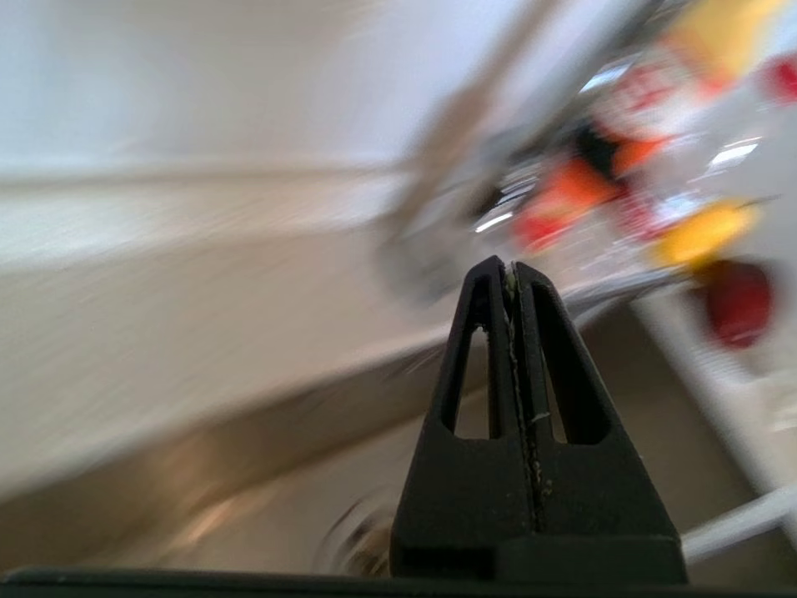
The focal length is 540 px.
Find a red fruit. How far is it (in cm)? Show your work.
Location: (739, 290)
Edge pixels: (738, 261), (738, 348)
Span in the image = 348 - 261 = 87 px
Actual span ≈ 8.0 cm
Distance = focal length × actual span / span in the image = 540 × 8.0 / 87 = 49.7 cm
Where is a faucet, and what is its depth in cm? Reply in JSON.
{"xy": [453, 232], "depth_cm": 30.5}
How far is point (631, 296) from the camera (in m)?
0.534
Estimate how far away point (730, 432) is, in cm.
50.3
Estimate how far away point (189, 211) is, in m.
0.268
